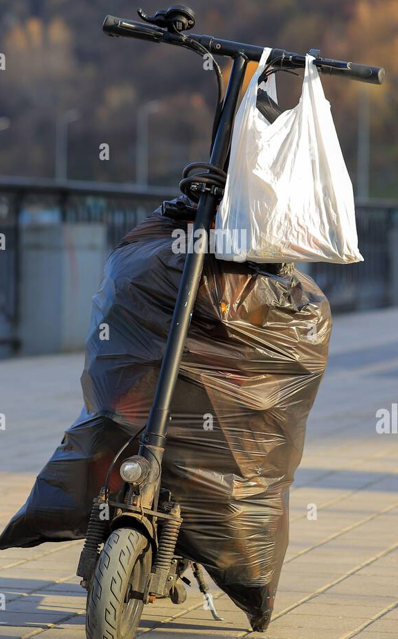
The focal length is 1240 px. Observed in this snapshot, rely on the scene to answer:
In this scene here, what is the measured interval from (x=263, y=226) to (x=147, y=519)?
0.93m

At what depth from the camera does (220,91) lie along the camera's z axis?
3.95 metres

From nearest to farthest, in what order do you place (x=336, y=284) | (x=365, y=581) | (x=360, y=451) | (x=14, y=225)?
(x=365, y=581) < (x=360, y=451) < (x=14, y=225) < (x=336, y=284)

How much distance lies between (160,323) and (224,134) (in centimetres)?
63

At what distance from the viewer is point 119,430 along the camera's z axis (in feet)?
12.7

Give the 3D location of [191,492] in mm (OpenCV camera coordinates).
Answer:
(-23, 528, 3815)

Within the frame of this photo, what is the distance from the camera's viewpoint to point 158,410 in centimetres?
368

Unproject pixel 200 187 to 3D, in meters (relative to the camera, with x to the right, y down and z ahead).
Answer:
(0.00, -0.41, 3.86)

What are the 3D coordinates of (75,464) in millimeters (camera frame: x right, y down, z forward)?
(-388, 458, 3940)

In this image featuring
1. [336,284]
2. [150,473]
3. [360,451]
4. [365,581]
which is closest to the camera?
[150,473]

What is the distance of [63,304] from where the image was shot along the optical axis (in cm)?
1237

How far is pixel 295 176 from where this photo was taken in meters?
3.73

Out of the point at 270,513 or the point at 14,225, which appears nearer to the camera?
the point at 270,513

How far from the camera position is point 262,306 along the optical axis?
384 cm

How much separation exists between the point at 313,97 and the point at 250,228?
1.45 ft

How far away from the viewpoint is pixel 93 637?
3.62 m

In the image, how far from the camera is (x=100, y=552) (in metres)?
3.64

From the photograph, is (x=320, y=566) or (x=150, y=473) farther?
(x=320, y=566)

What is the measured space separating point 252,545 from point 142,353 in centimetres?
68

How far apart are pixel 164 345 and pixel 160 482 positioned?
1.35ft

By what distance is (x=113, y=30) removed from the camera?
392cm

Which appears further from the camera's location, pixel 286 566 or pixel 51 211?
pixel 51 211

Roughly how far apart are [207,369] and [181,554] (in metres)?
0.58
